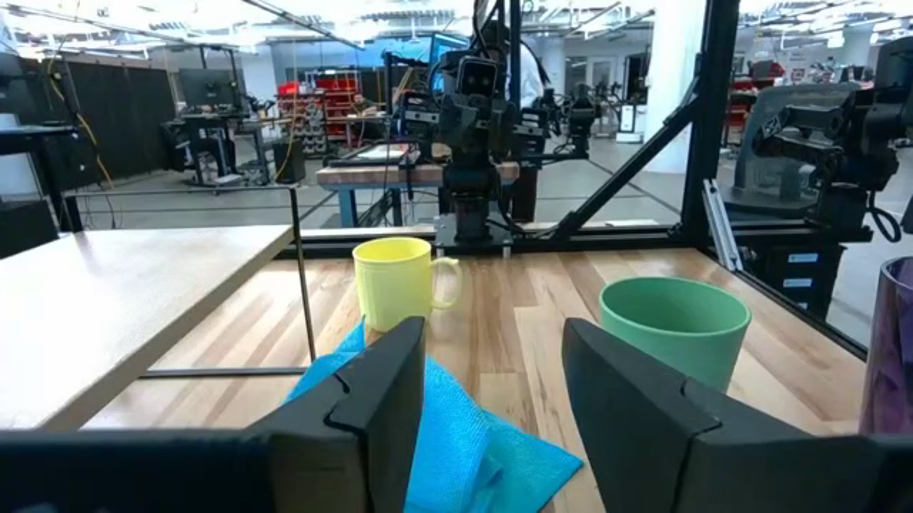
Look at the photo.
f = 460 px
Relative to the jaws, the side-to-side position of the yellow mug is 79 millimetres left.
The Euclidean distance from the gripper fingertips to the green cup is 251 millimetres.
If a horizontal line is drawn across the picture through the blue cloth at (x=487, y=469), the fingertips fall above it.
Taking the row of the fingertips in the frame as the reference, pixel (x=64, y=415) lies below it.
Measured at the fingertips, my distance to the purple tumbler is 227 millimetres.
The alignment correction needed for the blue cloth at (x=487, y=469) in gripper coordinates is 7 millimetres right and 169 millimetres down.
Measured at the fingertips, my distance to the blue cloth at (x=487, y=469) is 215 millimetres.
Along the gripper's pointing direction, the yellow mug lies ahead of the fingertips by 351 millimetres.
